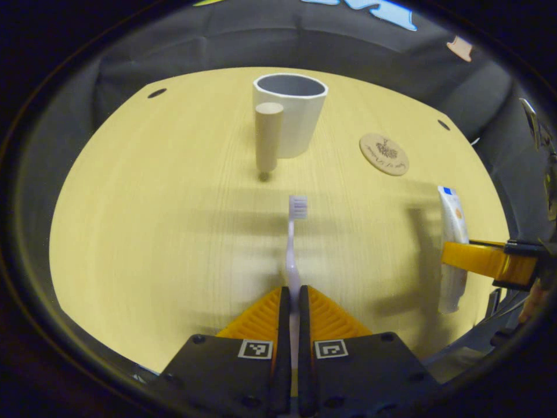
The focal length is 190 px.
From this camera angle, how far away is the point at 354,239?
0.613 feet

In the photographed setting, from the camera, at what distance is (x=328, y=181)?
219mm

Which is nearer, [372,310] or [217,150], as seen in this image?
[372,310]

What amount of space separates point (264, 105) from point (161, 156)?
189mm

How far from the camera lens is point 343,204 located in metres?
0.205

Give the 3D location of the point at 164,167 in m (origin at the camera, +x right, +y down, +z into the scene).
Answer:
(-0.157, -0.065, 0.215)

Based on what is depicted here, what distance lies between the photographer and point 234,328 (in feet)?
0.271

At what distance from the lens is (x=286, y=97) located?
141mm

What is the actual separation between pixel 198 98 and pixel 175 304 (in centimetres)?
41.6

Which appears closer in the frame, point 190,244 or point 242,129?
point 190,244

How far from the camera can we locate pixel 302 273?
0.168m

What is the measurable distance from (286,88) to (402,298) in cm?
32.4

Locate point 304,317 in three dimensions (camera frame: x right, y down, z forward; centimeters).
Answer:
(1.5, 7.5, 9.4)

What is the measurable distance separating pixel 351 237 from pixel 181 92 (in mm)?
511

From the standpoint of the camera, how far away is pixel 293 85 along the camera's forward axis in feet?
0.606

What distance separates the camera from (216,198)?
0.198 m

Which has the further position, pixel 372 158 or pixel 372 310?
pixel 372 158

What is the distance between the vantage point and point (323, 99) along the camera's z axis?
0.510 ft

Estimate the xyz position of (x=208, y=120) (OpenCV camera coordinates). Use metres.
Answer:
(-0.120, -0.169, 0.264)

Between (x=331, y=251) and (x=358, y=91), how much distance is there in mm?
490

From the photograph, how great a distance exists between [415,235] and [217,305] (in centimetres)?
24.8
